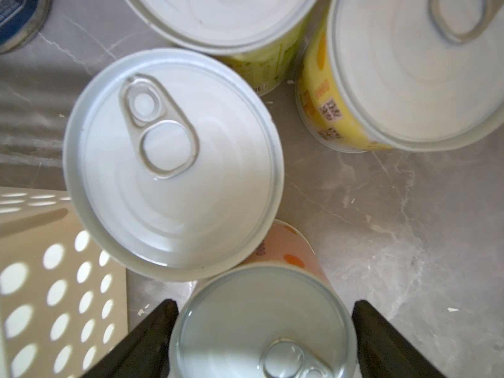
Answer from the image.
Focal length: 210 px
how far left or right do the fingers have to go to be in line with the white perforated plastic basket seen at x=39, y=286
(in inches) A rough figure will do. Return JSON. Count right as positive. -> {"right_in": -3}
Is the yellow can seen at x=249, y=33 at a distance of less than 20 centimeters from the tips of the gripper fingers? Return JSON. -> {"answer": true}
